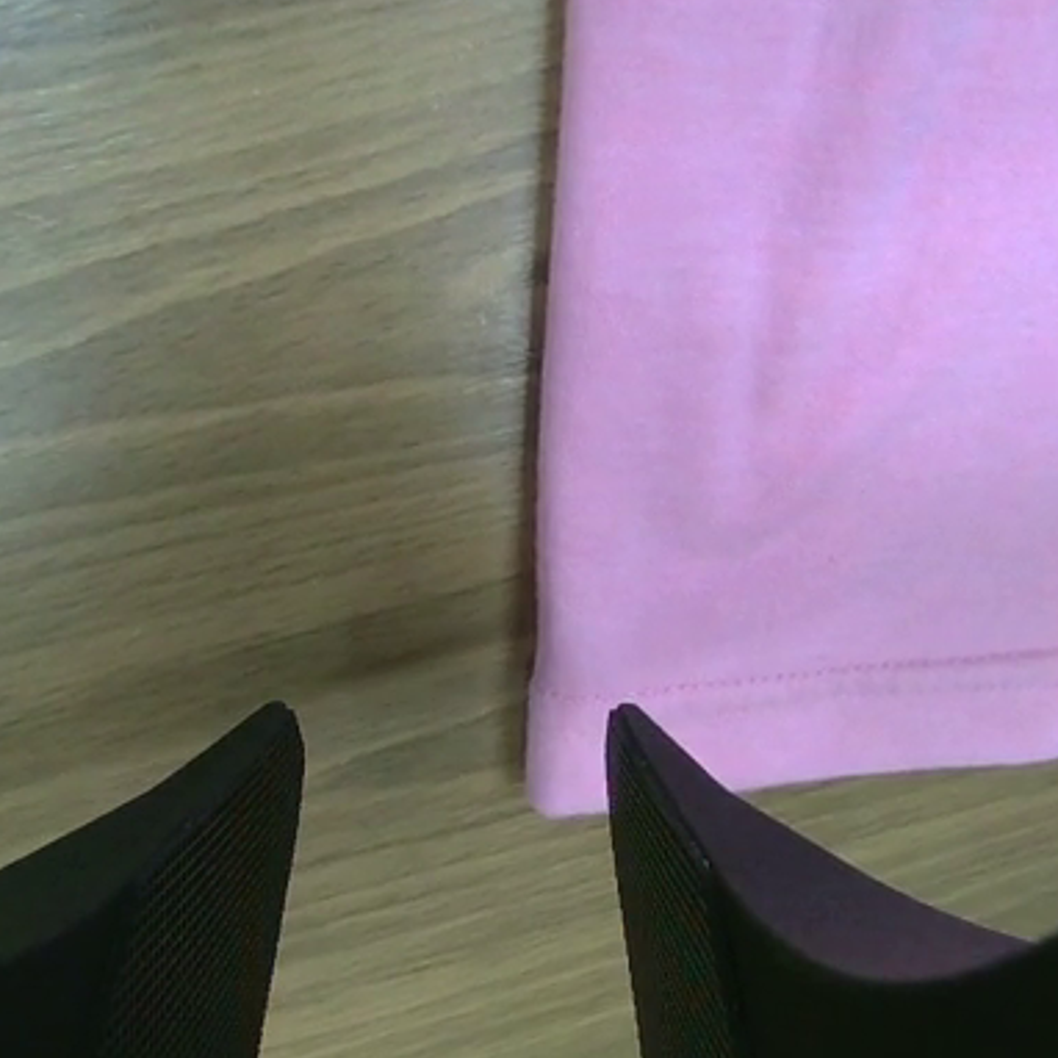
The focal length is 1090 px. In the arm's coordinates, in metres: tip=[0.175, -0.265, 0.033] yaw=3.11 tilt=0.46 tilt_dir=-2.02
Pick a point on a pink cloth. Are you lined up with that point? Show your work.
Pink cloth: at (956, 402)
Spot straight below the gripper: (424, 633)
Gap right in the picture ≈ 0.085 m
Gap up in the picture ≈ 0.033 m
Picture right, in the arm's axes = (cos(yaw), sin(yaw)) = (cos(3.11), sin(3.11)) = (-1.000, 0.032)
Picture up, in the arm's axes = (-sin(yaw), cos(yaw)) = (-0.032, -1.000)
Move = gap right · picture right + gap up · picture up = 0.085 · (-1.000, 0.032) + 0.033 · (-0.032, -1.000) = (-0.086, -0.030) m
Target = tip + move = (0.175, -0.265) + (-0.086, -0.030) = (0.089, -0.295) m
Distance to move = √((-0.086)² + (-0.030)²) = 0.091 m
Lined up (within 0.02 m)? 0.091 ≥ 0.02, so no
